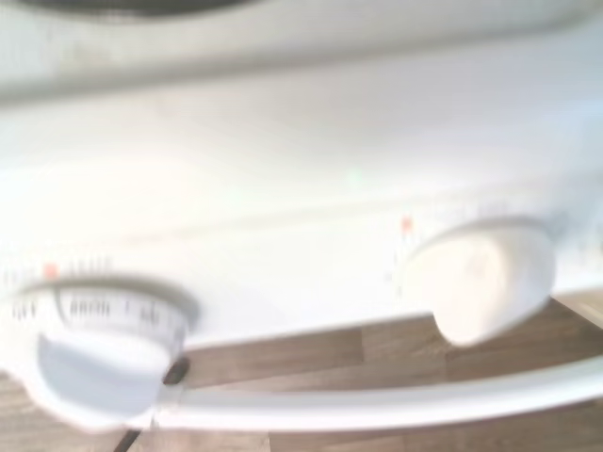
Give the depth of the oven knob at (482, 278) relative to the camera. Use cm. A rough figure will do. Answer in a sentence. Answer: Along the camera's viewing axis, the oven knob at (482, 278) is 17 centimetres out.
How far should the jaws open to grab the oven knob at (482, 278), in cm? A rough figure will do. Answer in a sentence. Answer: Width-wise, the oven knob at (482, 278) comes in at 5 centimetres.
